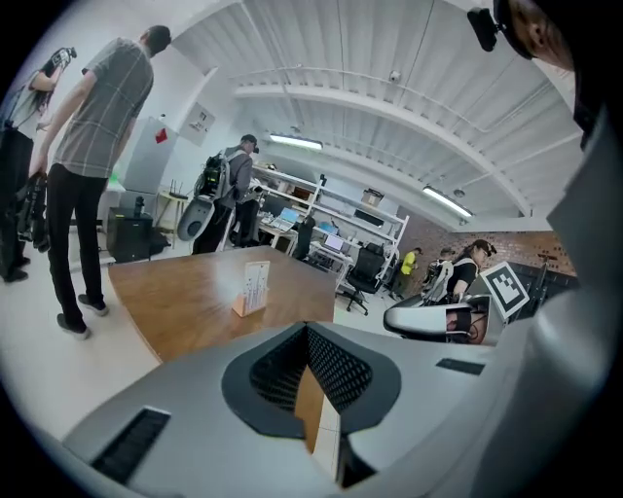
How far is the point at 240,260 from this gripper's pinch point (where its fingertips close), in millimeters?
668

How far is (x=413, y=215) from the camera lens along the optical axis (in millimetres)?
4833

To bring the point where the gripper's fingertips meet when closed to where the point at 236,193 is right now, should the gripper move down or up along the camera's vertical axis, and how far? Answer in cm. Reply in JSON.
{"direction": "up", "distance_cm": 59.3}

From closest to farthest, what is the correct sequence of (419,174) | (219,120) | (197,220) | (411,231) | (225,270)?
1. (225,270)
2. (197,220)
3. (219,120)
4. (419,174)
5. (411,231)

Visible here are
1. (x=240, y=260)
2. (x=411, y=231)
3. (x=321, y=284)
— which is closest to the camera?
(x=240, y=260)

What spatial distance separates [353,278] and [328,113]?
9.711ft

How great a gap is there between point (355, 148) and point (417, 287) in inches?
169.01

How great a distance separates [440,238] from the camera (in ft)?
12.12

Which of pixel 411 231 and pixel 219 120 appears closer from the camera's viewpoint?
pixel 219 120

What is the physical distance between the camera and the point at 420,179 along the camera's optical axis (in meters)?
2.69

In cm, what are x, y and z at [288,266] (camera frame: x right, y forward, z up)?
(-12.0, 88.5, -12.5)

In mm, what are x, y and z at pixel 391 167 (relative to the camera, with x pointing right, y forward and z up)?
(1881, 2844, 1783)

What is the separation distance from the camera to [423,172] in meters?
2.40

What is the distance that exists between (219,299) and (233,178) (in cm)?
128.5

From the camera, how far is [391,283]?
179.24 inches

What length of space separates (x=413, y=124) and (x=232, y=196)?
234.0 cm

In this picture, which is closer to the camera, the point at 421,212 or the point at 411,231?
the point at 421,212

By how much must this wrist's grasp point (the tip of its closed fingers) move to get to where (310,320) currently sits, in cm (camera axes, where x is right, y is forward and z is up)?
(-0.3, 35.2, -19.4)

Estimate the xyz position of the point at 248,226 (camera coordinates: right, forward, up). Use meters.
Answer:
(-0.833, 1.969, 0.286)

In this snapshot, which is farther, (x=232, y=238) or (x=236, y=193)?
(x=232, y=238)

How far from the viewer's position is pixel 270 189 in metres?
3.16

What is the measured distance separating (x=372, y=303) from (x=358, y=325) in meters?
1.24

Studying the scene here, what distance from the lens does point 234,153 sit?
1244 millimetres

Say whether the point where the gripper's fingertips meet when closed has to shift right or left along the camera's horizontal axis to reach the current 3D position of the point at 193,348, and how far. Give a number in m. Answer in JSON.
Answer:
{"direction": "left", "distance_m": 0.228}

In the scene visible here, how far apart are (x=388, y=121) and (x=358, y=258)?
238.0 cm

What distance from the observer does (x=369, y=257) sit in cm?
263.5

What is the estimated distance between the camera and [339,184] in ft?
16.15
